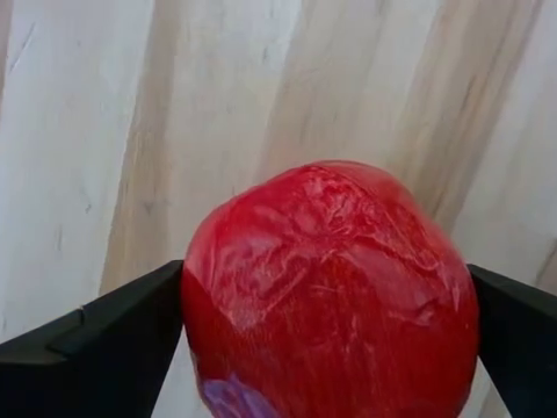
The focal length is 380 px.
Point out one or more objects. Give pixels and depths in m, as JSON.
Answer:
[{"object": "glossy red fruit", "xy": [332, 279], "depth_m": 0.074}]

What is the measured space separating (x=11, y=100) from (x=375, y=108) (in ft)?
0.394

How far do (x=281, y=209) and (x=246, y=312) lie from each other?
23 millimetres

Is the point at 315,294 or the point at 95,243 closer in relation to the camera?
the point at 315,294

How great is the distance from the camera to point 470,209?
0.436 feet

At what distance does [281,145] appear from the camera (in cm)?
12.8

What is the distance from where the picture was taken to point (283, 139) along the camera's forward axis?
12.8 centimetres

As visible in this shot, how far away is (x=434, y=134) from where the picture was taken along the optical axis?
0.127 meters

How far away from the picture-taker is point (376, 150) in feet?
0.421

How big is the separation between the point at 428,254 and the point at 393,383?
0.086 ft

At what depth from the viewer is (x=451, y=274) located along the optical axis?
7.7 cm

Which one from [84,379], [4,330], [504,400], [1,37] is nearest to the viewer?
[84,379]

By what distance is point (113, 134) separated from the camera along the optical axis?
0.127 metres

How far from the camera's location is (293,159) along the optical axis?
0.129 m

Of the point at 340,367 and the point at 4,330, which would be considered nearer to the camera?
the point at 340,367

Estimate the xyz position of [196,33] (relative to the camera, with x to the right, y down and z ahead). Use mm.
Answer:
(-26, -56, 120)

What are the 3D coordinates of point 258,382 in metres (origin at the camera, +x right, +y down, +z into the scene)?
(-0.004, 0.035, 0.076)

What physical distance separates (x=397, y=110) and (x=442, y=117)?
16 millimetres
